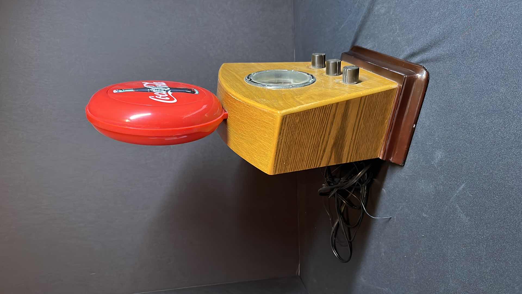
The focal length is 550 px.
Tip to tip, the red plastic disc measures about 13.8cm.
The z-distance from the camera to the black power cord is 66.8cm.
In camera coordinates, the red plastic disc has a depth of 52.8cm.
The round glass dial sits 62.0cm from the camera.
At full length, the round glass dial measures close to 7.7cm.
